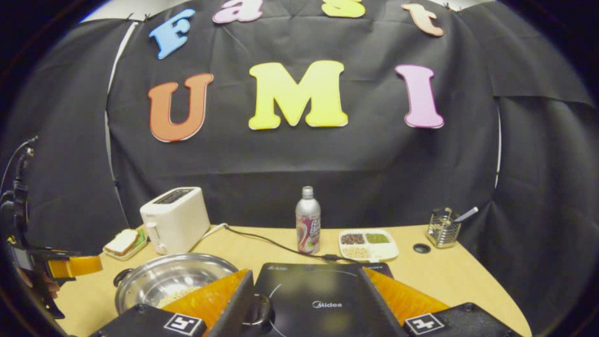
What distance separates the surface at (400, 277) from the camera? Approximately 36.5cm.
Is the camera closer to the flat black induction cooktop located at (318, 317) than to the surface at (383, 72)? yes
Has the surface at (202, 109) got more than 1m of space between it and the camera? no
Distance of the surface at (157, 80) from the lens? Close to 67.4cm.
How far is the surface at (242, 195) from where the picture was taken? The camera is 78.0cm from the surface at (242, 195).
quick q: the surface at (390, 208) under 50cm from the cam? no
